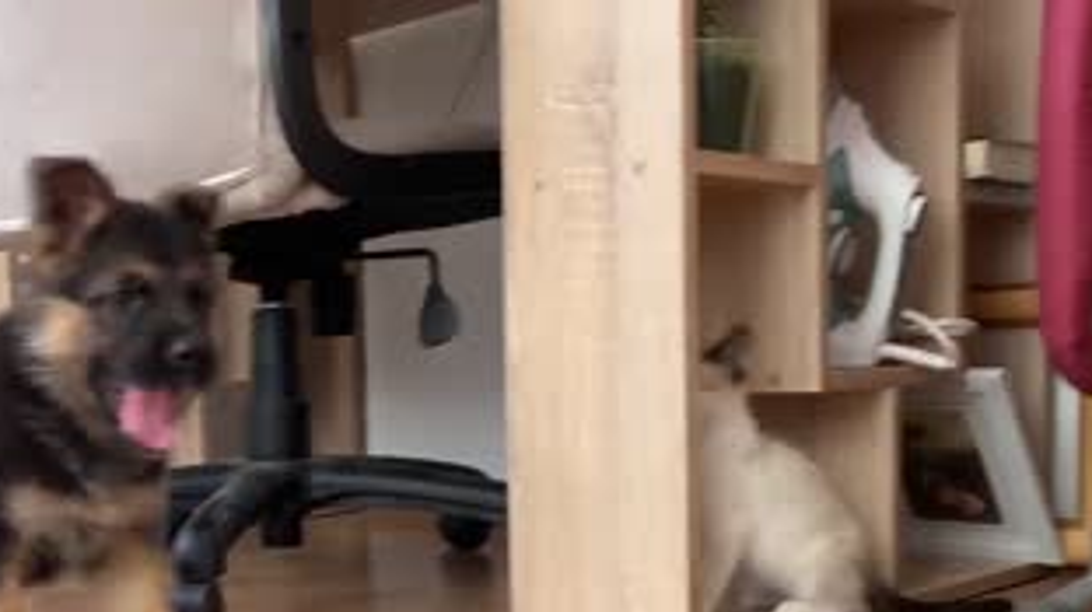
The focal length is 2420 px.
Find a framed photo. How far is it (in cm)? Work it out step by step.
Position in the image: (974, 473)
Endpoints: (939, 386), (1006, 561)
Size in the image = √((1006 − 939)² + (561 − 386)²) = 187 px
Actual size ≈ 17.5 cm
Distance from the camera = focal length × actual size / size in the image = 2420 × 17.5 / 187 = 226.5 cm
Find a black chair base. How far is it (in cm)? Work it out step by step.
Position in the image: (295, 501)
Endpoints: (173, 543), (498, 480)
Size in the image = √((498 − 173)² + (543 − 480)²) = 331 px
Actual size ≈ 30.6 cm
Distance from the camera = focal length × actual size / size in the image = 2420 × 30.6 / 331 = 223.7 cm
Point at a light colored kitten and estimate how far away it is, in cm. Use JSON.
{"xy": [789, 522], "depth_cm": 197.6}
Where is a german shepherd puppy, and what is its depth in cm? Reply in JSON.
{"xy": [15, 470], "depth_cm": 169.4}
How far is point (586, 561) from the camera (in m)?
1.91
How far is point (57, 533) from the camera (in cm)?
172.1
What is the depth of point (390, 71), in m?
3.04
